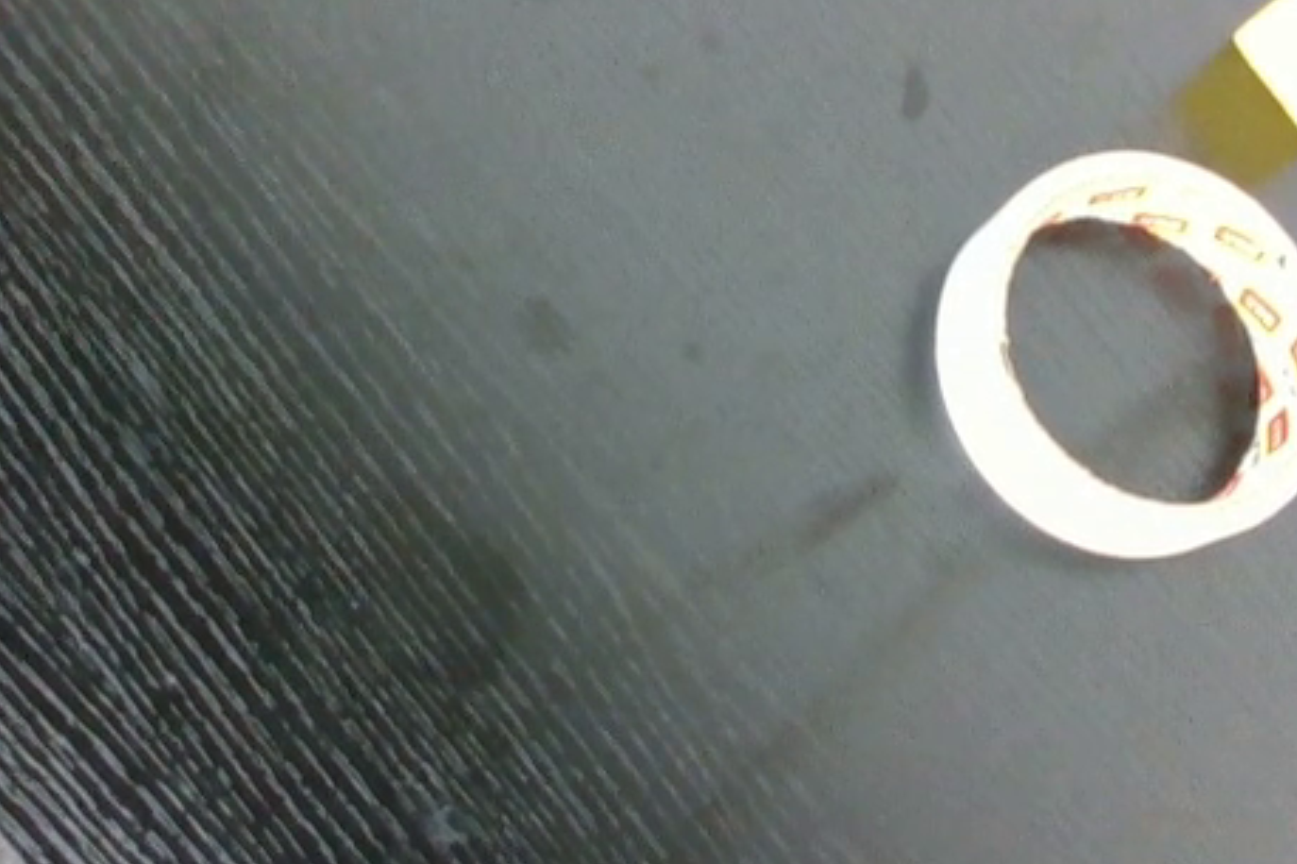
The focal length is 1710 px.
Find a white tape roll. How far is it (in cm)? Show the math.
Pixel: (1162, 194)
Edge pixels: (1045, 173), (1227, 538)
Apparent span = √((1227 − 1045)² + (538 − 173)²) = 408 px
True span ≈ 9.5 cm
Distance from the camera = focal length × true span / apparent span = 1710 × 9.5 / 408 = 39.8 cm
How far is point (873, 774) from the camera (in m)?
0.39
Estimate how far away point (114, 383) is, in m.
0.36
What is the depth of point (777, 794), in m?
0.38
